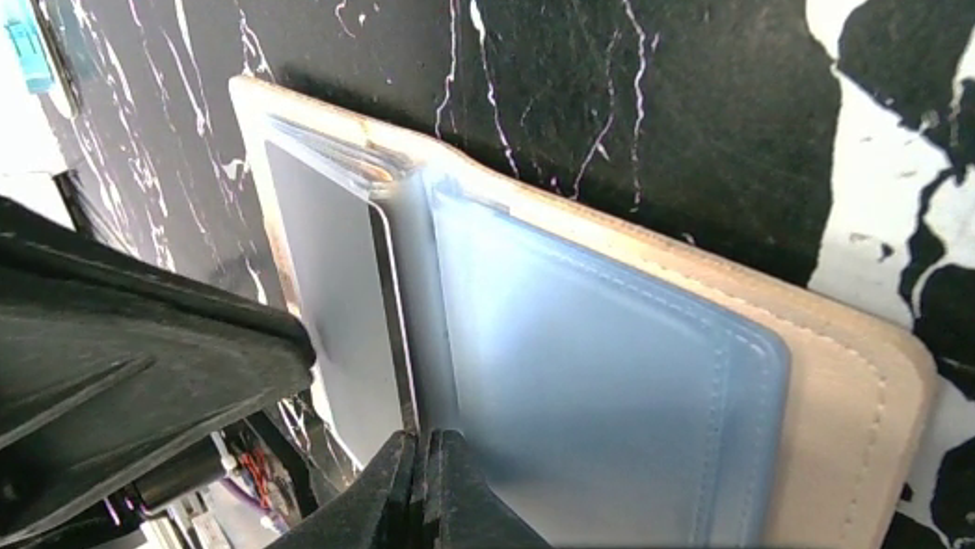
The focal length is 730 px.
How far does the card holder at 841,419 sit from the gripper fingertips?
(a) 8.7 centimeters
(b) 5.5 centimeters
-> (a) 8.7 centimeters
